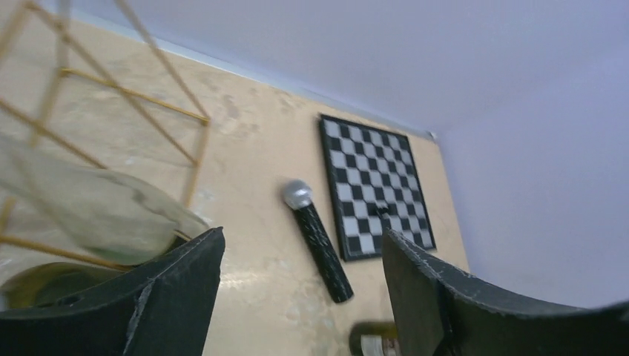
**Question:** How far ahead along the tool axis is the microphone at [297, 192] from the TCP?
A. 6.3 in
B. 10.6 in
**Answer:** B

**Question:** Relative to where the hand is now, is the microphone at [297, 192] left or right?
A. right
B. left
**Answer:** B

